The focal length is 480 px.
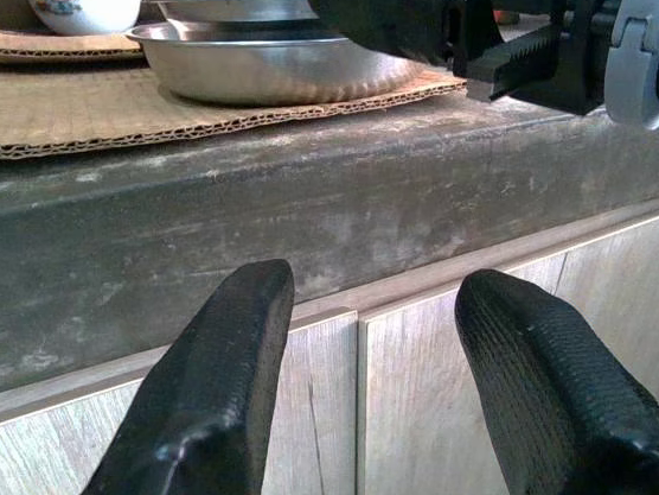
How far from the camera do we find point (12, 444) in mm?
204

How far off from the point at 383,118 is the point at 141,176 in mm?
121

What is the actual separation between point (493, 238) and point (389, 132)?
0.304ft

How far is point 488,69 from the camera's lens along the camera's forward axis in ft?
0.394

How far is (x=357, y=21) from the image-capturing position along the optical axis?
0.173m

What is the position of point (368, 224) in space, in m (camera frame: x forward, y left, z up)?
(0.228, -0.018, 0.011)

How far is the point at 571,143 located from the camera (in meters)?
0.264

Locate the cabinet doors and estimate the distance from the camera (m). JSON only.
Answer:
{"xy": [315, 429], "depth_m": 0.282}

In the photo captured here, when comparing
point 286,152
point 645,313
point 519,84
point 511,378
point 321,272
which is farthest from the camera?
point 645,313

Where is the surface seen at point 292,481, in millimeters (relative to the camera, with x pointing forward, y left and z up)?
(295, 23, -141)

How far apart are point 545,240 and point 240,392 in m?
0.274

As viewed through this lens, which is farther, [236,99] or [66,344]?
[236,99]

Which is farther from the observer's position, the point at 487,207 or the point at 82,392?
the point at 487,207

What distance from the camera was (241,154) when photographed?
0.199 meters

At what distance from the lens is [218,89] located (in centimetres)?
23.1

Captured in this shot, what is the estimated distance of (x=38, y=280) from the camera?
0.177m

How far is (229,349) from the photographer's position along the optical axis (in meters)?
0.068

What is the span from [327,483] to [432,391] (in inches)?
3.52
